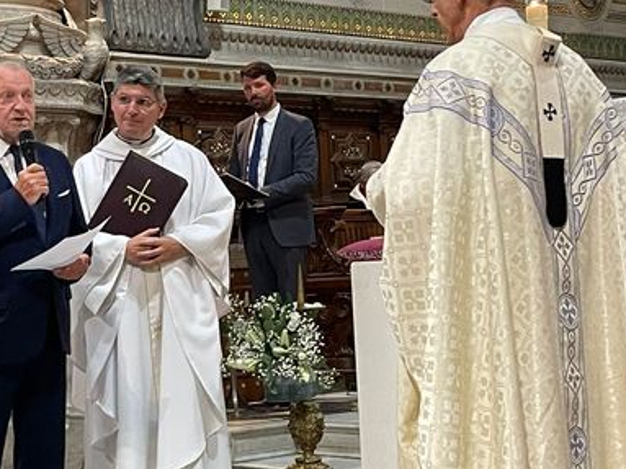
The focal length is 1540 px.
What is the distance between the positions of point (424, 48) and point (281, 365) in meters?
6.53

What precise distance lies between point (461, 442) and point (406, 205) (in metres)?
0.56

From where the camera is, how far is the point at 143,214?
5257 millimetres

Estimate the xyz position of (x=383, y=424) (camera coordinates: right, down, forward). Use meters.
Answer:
(0.21, 0.56, 4.54)

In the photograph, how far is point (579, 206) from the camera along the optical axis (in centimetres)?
370

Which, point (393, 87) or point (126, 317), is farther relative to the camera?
point (393, 87)

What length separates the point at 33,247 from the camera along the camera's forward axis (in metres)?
4.75

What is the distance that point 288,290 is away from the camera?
7484 mm

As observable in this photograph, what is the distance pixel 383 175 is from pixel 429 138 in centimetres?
16

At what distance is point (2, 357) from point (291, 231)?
301 cm

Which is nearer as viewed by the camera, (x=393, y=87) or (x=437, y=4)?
(x=437, y=4)

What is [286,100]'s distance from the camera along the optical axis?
1096 cm

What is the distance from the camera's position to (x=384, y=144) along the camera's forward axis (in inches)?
458

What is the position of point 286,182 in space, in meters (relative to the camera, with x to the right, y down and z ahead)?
(-0.12, -0.25, 7.37)

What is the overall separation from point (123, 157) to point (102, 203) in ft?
1.12

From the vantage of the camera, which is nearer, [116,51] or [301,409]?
[301,409]

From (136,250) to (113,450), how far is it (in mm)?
708

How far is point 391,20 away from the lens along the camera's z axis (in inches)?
466

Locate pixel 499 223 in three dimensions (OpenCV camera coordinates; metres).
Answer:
(0.43, -0.03, 3.58)

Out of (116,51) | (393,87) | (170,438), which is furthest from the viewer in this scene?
(393,87)

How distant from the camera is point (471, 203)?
3590 millimetres

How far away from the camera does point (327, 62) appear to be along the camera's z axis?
37.0 ft

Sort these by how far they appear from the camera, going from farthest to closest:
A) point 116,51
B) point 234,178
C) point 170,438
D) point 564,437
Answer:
point 116,51
point 234,178
point 170,438
point 564,437
